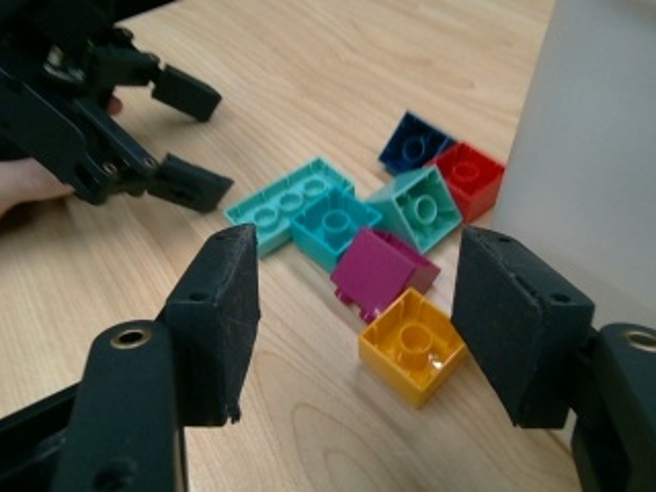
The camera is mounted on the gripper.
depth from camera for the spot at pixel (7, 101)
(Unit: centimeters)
18.8

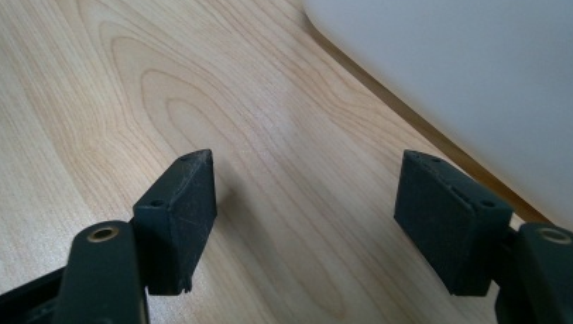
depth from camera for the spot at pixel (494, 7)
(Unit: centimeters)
7.6

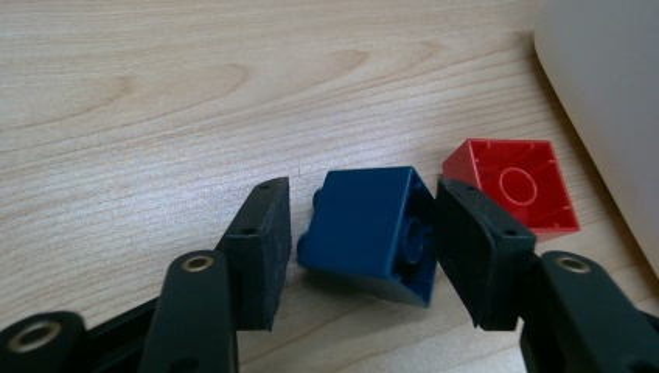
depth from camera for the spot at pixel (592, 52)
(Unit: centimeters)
12.2

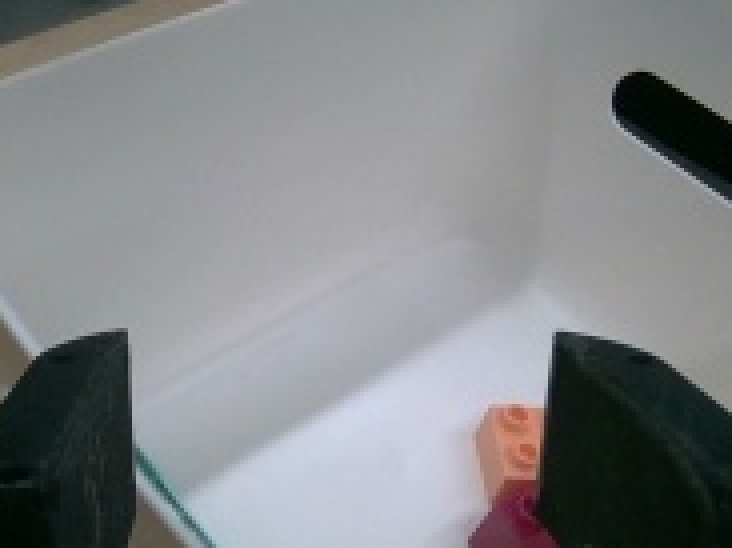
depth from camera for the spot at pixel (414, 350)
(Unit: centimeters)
36.0

